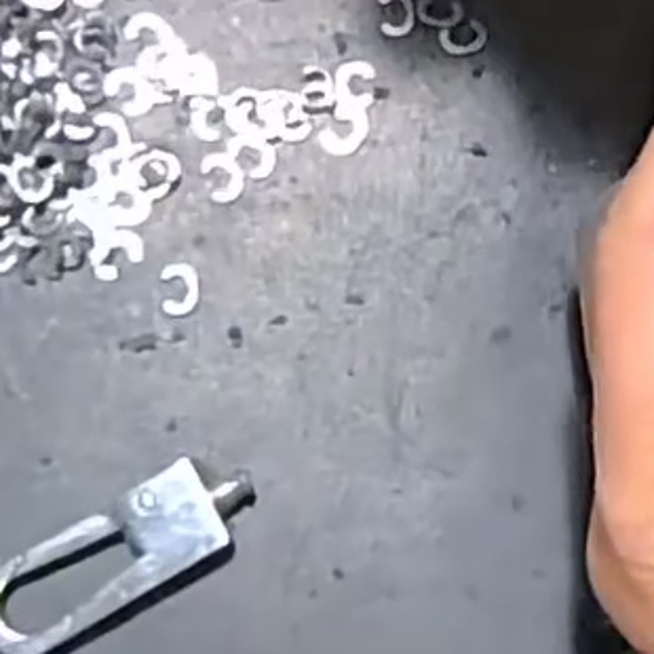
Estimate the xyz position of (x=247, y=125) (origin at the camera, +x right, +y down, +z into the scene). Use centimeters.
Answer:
(-1.3, -3.4, 20.6)

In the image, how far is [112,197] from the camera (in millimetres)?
203

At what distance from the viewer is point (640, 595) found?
154mm

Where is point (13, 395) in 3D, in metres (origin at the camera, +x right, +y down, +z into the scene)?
(-0.050, 0.011, 0.196)

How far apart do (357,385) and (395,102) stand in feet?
0.159

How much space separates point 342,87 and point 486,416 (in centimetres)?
6.0

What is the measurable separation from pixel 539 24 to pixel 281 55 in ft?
0.146

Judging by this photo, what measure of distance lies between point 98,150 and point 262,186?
0.092ft

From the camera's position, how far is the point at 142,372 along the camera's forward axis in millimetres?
197

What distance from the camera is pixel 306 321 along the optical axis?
20.0 cm

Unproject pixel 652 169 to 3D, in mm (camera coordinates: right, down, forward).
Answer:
(41, -20, 154)

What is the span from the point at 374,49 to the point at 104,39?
0.046 metres

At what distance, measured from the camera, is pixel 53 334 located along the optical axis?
0.198 metres

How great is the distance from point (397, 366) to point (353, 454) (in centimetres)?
1.6

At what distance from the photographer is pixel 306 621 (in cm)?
19.0

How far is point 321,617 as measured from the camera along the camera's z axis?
18.9 cm

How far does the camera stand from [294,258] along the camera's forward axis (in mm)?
202

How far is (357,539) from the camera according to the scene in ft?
0.631
